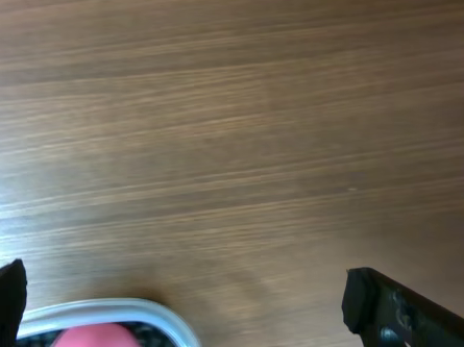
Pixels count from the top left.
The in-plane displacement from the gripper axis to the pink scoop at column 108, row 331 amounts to 52 millimetres to the left and 118 millimetres down.
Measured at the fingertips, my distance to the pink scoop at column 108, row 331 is 150 millimetres.
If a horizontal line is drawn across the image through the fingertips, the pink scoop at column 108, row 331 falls below it.
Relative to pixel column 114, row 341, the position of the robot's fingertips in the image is higher.
